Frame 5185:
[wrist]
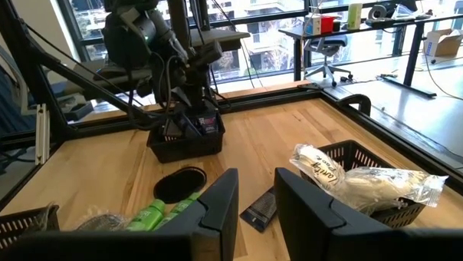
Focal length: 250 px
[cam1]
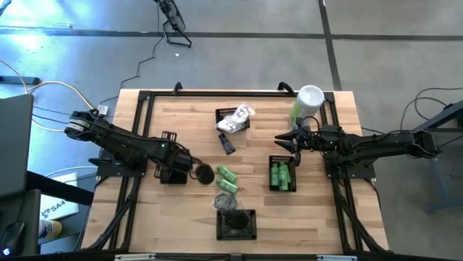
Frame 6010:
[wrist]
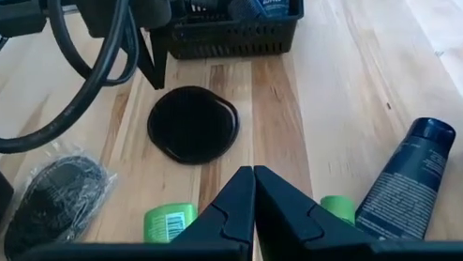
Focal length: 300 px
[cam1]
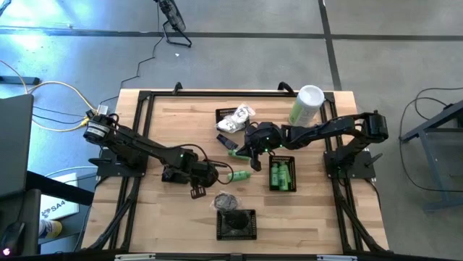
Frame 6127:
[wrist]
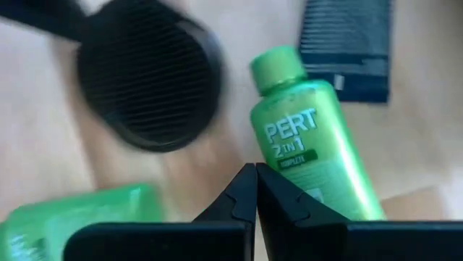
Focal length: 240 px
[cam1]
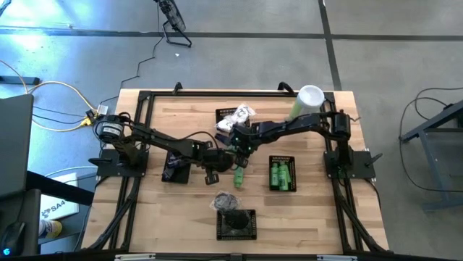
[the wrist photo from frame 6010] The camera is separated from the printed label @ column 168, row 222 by 20.3 cm.
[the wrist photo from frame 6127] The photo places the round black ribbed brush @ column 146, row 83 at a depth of 13.0 cm.
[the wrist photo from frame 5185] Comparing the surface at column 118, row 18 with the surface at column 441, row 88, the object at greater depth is the surface at column 441, row 88.
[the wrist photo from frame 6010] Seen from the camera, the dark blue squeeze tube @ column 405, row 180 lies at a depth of 20.6 cm.
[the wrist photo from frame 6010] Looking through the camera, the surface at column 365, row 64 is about 29.4 cm away.
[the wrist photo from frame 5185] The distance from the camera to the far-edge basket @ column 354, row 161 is 40.3 cm.
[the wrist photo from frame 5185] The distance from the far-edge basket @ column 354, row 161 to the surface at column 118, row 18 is 41.7 cm.
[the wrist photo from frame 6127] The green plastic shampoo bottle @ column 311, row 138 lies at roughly 8.7 cm from the camera.
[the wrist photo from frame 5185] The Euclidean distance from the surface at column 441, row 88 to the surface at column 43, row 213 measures 352.1 cm.
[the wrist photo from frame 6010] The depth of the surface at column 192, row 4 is 34.6 cm.
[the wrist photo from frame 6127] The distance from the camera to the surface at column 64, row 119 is 13.9 cm.
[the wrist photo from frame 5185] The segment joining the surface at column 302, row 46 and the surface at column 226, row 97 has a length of 194.6 cm.
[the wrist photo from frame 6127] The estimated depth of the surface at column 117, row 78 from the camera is 13.3 cm.
